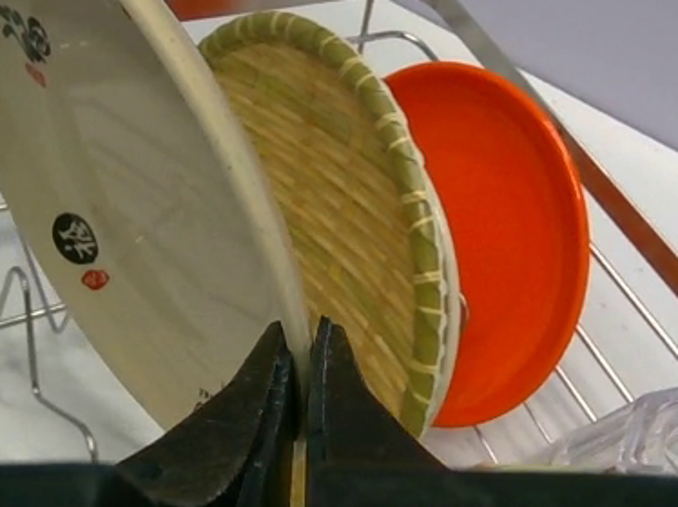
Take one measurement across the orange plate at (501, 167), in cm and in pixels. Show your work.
Actual size ≈ 12.7 cm
Opposite edges: (475, 67), (522, 400)
Size in pixels = √((522 - 475)² + (400 - 67)²) = 336 px
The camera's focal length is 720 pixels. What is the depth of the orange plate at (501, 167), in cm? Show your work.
Depth = focal length × actual size / size in pixels = 720 × 12.7 / 336 = 27.2 cm
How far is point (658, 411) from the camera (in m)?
0.234
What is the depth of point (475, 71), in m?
0.272
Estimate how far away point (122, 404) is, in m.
0.313
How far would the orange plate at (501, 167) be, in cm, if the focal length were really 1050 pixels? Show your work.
Depth = focal length × actual size / size in pixels = 1050 × 12.7 / 336 = 39.7 cm
